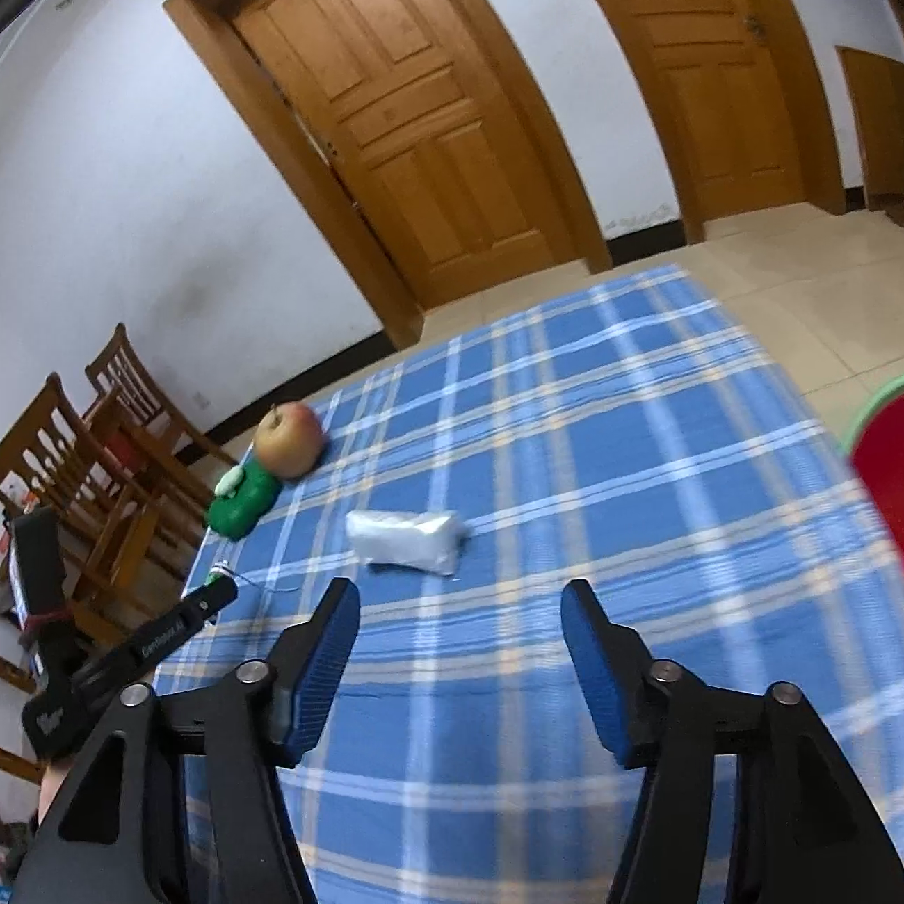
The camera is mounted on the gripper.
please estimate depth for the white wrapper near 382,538 About 0.242 m from the camera.
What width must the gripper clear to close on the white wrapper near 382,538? 0.031 m wide.
